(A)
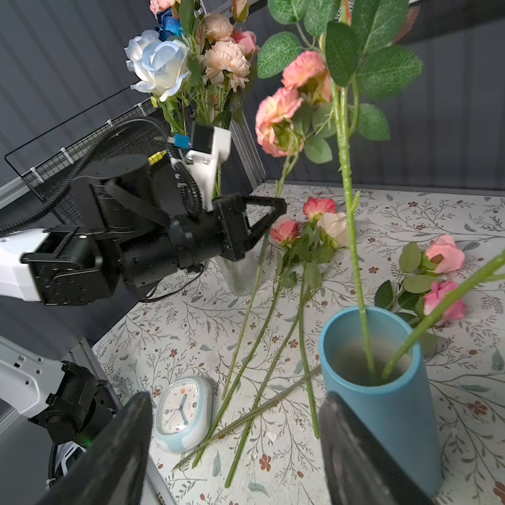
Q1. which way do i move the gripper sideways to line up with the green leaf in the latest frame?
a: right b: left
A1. a: right

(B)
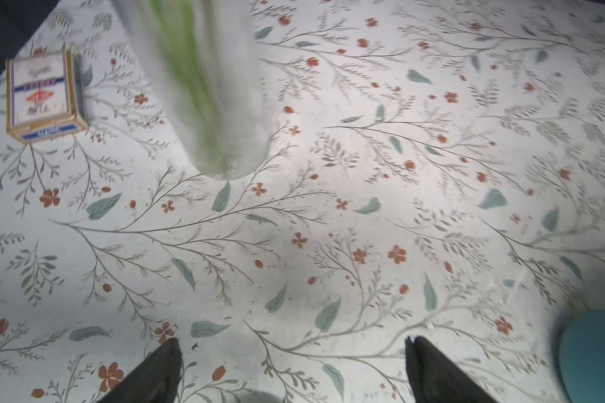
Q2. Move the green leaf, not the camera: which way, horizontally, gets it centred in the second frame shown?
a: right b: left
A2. a: right

